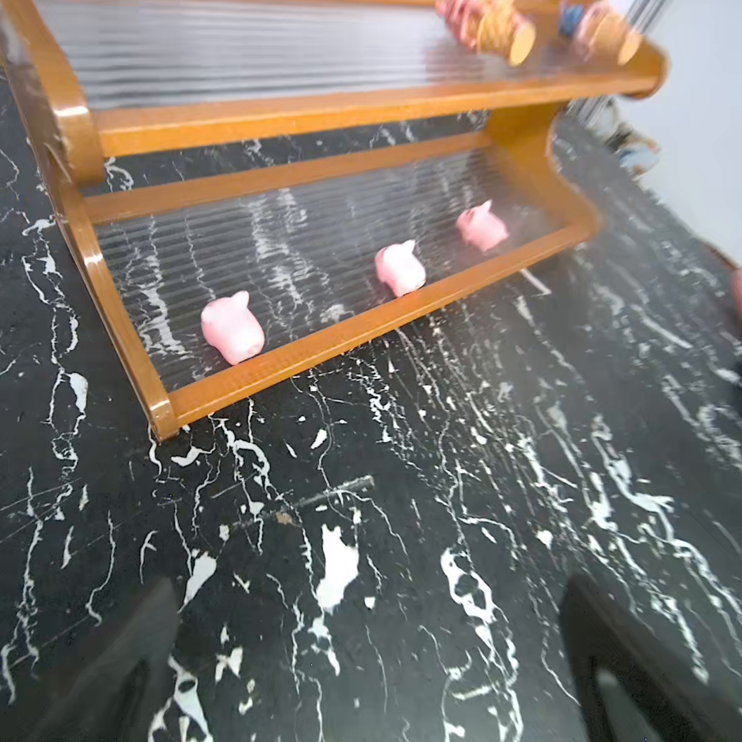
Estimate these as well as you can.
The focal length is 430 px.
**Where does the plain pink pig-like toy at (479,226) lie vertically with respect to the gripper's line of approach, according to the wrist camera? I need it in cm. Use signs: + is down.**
-0.8

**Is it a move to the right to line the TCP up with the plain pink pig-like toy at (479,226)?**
Yes.

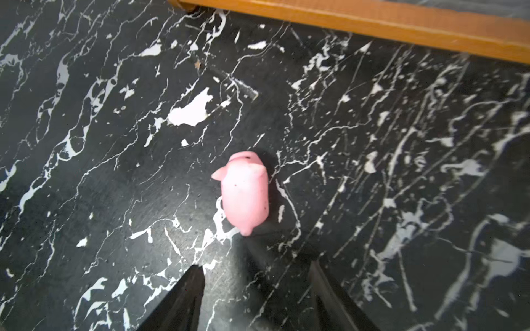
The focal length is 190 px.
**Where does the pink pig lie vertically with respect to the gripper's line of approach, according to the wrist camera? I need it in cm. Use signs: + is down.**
-3.8

